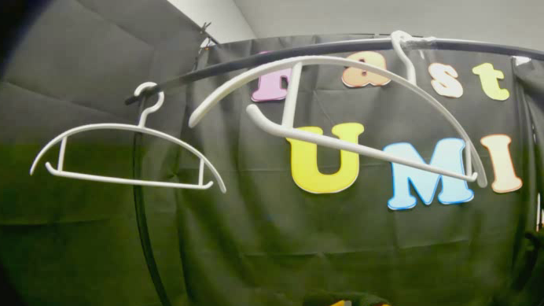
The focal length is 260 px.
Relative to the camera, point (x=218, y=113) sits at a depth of 123.6 centimeters.
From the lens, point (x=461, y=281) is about 70.2 centimeters away.
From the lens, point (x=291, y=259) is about 95.0 centimeters away.
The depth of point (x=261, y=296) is 93.0 centimeters.
